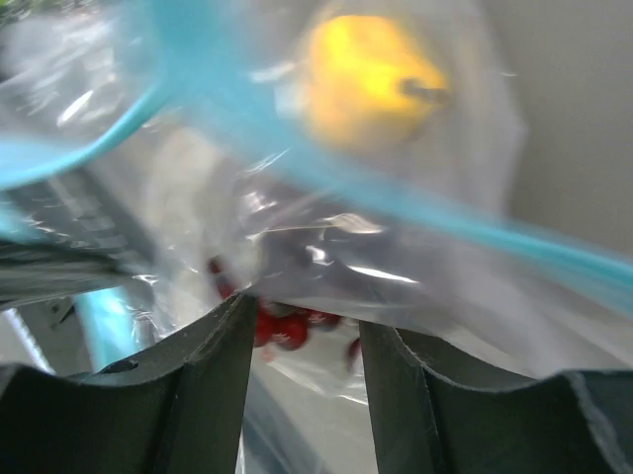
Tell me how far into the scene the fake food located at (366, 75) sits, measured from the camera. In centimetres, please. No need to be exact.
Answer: 20 cm
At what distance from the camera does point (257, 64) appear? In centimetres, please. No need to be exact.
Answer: 24 cm
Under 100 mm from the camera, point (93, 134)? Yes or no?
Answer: no
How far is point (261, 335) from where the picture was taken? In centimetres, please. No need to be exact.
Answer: 22 cm
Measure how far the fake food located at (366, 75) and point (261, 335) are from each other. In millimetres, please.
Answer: 154 mm
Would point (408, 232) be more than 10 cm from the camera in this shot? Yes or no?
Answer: yes
